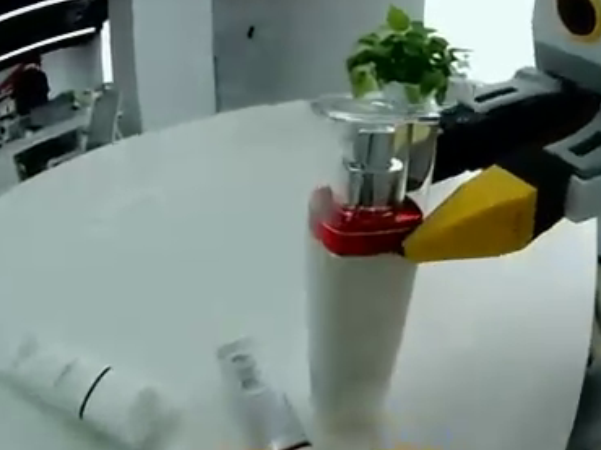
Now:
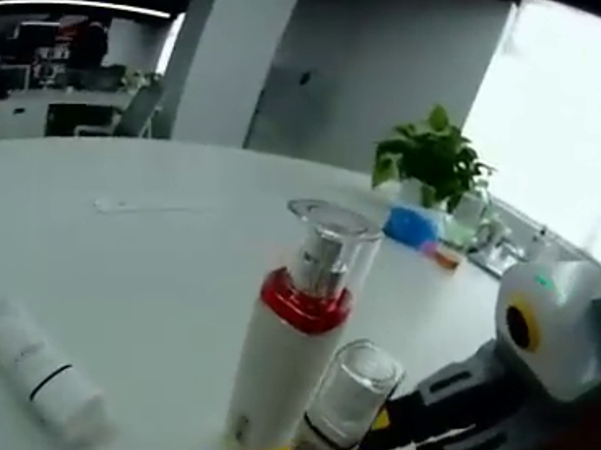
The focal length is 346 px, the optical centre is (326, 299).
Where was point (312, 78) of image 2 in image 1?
[257, 29]
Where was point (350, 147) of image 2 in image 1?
[318, 77]
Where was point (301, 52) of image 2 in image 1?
[239, 8]
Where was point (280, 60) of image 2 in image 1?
[220, 24]
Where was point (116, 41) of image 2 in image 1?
[54, 73]
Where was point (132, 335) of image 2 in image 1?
[167, 317]
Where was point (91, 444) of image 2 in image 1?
[159, 438]
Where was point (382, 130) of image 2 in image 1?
[346, 50]
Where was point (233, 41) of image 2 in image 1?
[166, 23]
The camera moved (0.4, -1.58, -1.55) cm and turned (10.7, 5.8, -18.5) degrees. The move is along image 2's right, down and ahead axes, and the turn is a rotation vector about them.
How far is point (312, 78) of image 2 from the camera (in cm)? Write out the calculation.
Same point in image 1: (257, 29)
Lens distortion: too large to triangulate
Estimated depth ≈ 296.0 cm
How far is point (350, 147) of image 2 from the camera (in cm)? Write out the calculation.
Same point in image 1: (318, 77)
Lens distortion: too large to triangulate
Estimated depth ≈ 285.7 cm
